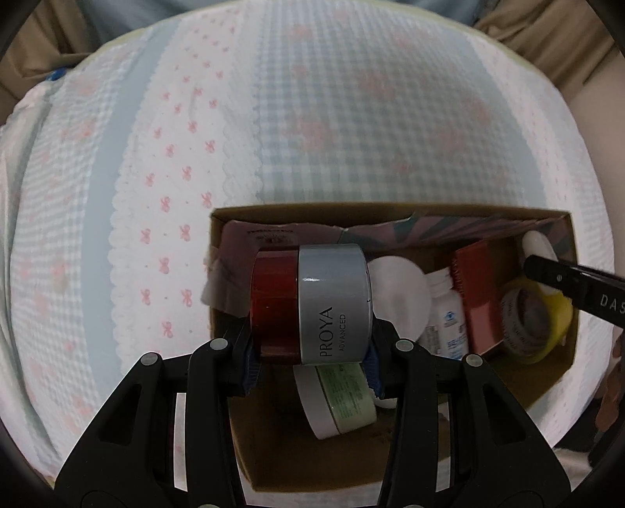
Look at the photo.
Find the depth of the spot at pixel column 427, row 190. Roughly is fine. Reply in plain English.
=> Depth: 230 mm.
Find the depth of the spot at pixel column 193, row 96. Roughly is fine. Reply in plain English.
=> Depth: 238 mm.
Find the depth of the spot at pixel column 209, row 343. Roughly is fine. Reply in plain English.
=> Depth: 79 mm.
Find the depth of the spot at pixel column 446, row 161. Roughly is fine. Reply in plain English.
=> Depth: 240 mm.
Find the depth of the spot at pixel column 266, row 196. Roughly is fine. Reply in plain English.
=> Depth: 218 mm.
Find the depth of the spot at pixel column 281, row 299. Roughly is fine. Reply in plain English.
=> Depth: 90 mm.
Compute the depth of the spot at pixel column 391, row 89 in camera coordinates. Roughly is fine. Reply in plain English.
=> Its depth is about 255 mm.
